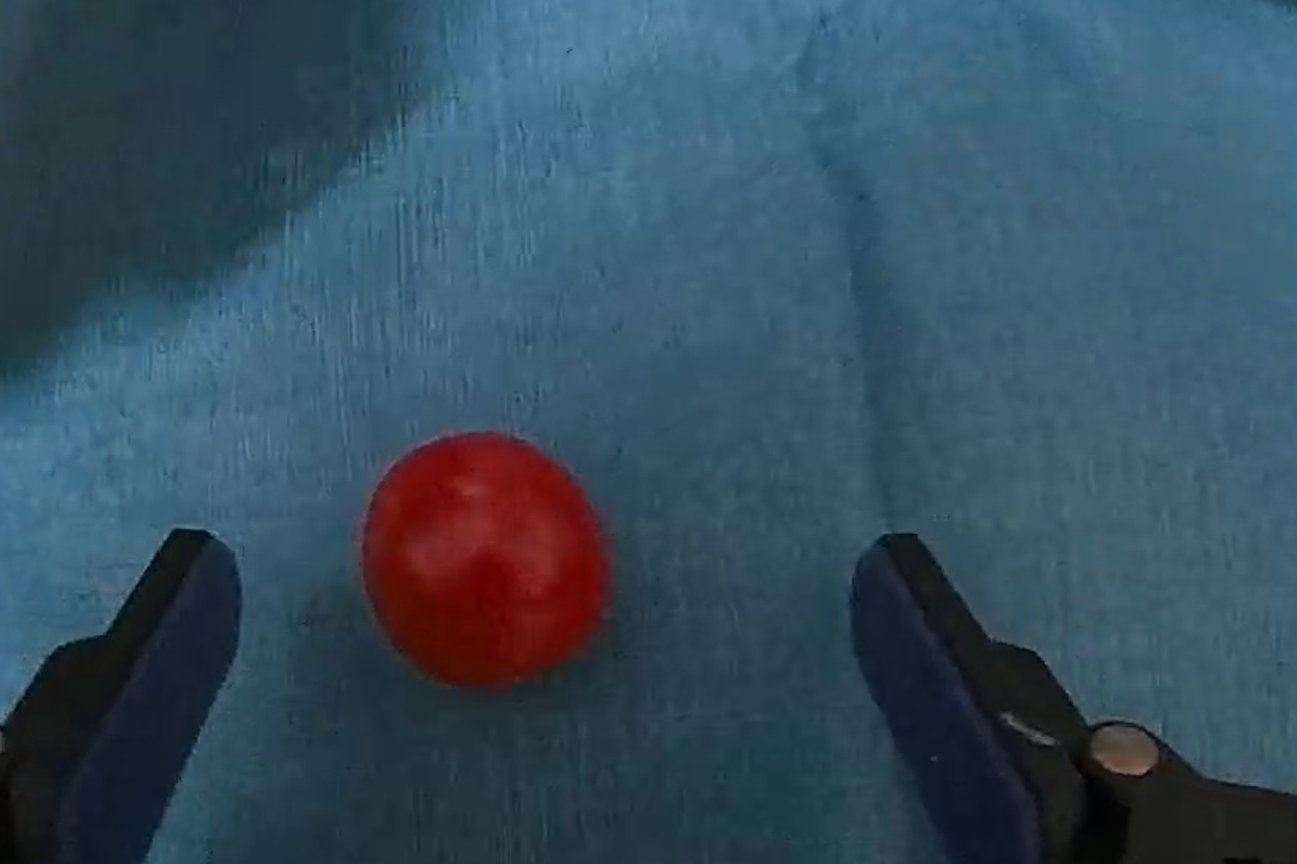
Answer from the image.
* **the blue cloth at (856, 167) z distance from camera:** 14.5 cm
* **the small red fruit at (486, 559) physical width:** 3.1 cm
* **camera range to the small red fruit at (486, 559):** 11.3 cm
